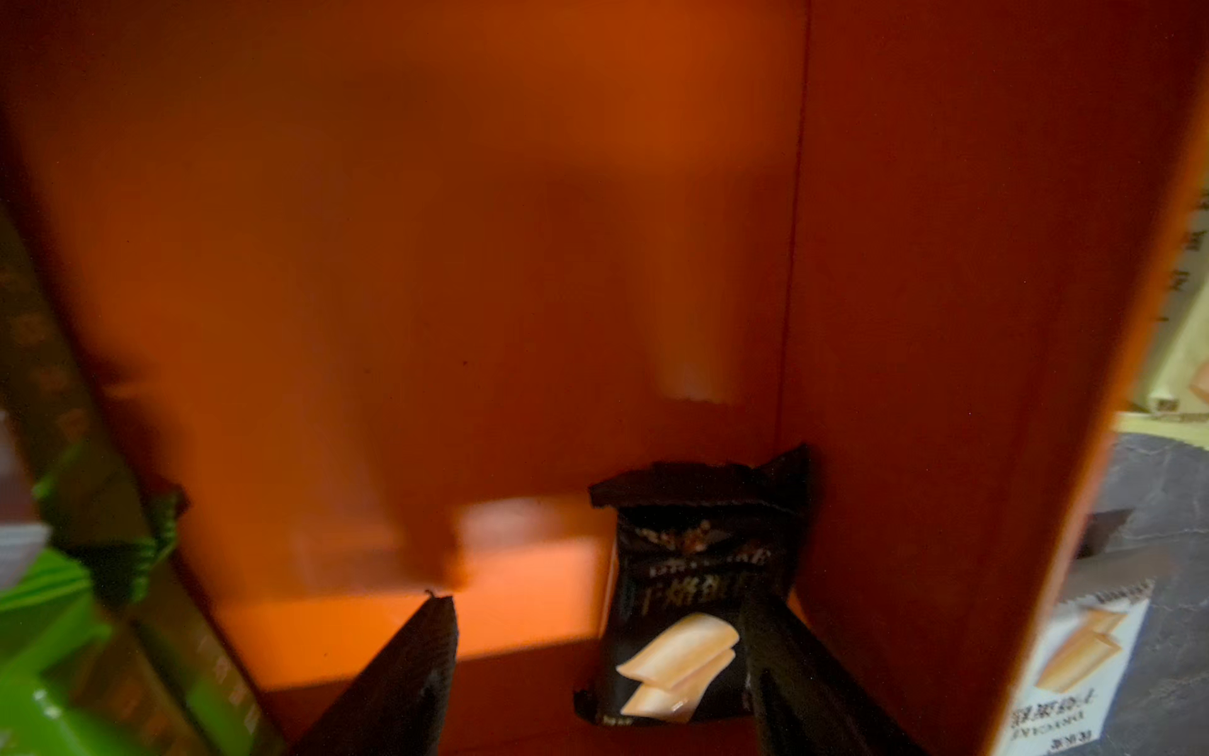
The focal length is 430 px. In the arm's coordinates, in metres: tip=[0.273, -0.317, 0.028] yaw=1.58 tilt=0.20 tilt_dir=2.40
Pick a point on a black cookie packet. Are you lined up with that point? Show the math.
Black cookie packet: at (681, 590)
Spot straight below the gripper: (601, 615)
Error right in the image ≈ 0.017 m
Error up in the image ≈ 0.009 m
Image right, in the arm's axes = (cos(yaw), sin(yaw)) = (cos(1.58), sin(1.58)) = (-0.009, 1.000)
Image up, in the arm's axes = (-sin(yaw), cos(yaw)) = (-1.000, -0.009)
Move = error right · image right + error up · image up = 0.017 · (-0.009, 1.000) + 0.009 · (-1.000, -0.009) = (-0.009, 0.017) m
New position = tip + move = (0.273, -0.317) + (-0.009, 0.017) = (0.264, -0.300) m
Distance to move = √((-0.009)² + 0.017²) = 0.019 m
Lined up (within 0.02 m)? 0.019 < 0.02, so yes
